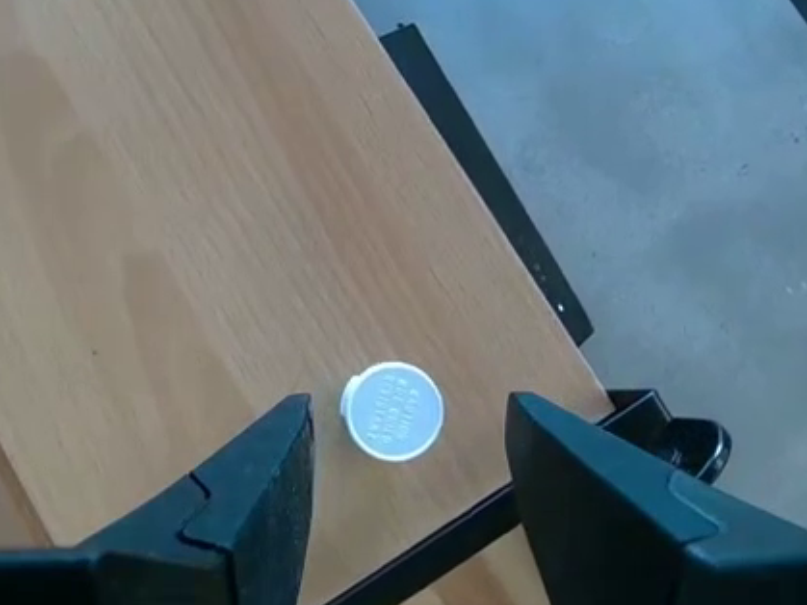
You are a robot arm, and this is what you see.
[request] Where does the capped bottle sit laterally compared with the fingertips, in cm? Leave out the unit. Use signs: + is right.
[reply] -0.3
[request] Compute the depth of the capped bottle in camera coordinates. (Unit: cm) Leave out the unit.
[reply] 16.6
